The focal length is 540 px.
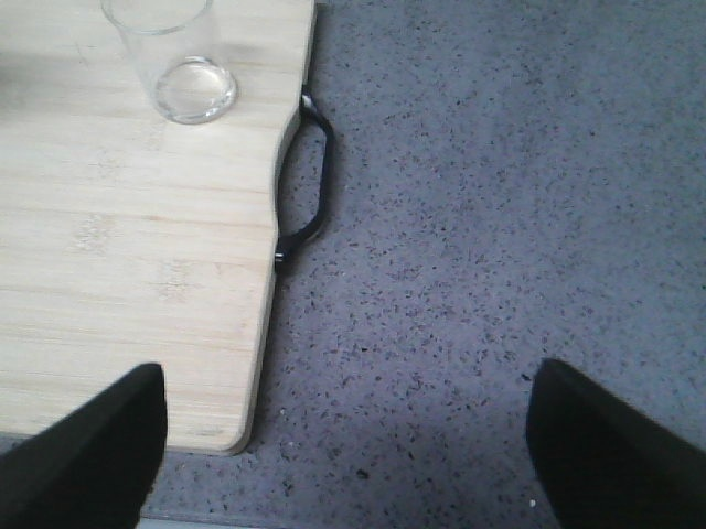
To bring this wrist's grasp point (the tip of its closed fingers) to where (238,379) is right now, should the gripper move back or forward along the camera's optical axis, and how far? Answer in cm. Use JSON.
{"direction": "forward", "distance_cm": 10.9}

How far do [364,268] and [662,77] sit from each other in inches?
9.03

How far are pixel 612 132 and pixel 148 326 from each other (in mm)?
272

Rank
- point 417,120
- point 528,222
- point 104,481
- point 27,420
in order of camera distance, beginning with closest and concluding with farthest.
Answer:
point 104,481 < point 27,420 < point 528,222 < point 417,120

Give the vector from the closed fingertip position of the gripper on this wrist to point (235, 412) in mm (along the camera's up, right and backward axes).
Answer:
(-33, -50, -103)

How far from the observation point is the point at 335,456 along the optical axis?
23.0cm

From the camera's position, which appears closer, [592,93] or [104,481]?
[104,481]

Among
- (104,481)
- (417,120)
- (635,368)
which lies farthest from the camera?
(417,120)

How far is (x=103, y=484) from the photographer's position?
0.087 meters

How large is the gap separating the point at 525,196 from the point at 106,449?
252 mm

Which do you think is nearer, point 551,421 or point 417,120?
point 551,421

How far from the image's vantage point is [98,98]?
0.297 metres

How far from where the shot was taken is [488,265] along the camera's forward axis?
0.274 metres

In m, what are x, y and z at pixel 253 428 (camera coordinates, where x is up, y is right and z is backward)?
(-0.076, -0.045, -0.234)

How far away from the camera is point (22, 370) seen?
22.6 cm

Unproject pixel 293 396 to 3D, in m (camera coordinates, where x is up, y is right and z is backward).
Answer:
(-0.064, -0.028, -0.241)

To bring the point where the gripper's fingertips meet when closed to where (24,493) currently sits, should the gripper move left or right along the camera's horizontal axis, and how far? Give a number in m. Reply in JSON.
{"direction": "left", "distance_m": 0.043}

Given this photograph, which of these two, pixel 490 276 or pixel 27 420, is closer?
pixel 27 420

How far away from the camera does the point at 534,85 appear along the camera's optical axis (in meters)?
0.333

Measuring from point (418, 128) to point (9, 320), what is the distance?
0.744 feet

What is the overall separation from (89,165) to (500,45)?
0.255m

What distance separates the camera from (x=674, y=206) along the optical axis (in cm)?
29.3

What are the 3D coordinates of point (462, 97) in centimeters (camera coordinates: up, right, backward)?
(9.4, 6.4, -32.7)

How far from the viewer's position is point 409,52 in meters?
0.344

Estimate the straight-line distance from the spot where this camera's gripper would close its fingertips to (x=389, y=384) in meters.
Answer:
0.131

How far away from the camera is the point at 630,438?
8.4 centimetres

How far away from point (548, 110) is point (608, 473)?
27.4 cm
